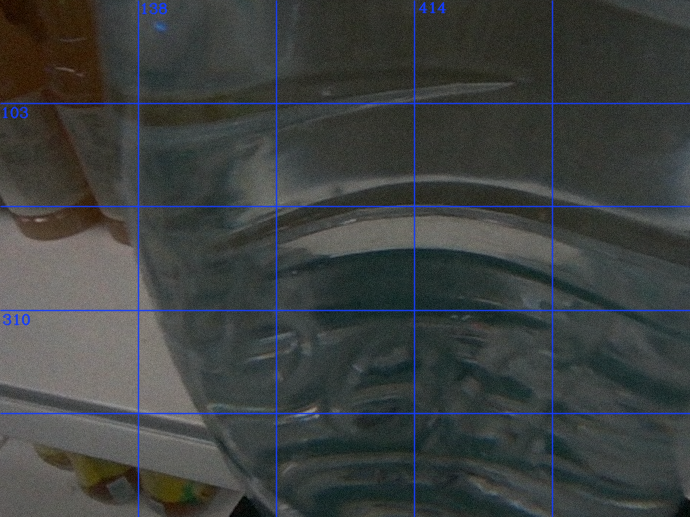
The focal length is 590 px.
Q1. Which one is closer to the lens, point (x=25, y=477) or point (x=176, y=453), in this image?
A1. point (x=176, y=453)

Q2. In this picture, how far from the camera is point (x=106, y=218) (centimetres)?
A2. roughly 45.7 cm

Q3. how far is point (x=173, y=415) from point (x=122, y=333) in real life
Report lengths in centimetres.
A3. roughly 7.8 cm

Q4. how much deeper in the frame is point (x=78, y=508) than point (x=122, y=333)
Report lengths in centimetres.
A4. roughly 22.2 cm

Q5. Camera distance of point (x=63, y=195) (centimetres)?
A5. roughly 43.1 cm

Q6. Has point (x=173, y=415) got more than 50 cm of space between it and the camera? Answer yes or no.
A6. no

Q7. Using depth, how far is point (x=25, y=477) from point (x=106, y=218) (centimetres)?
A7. roughly 34.3 cm

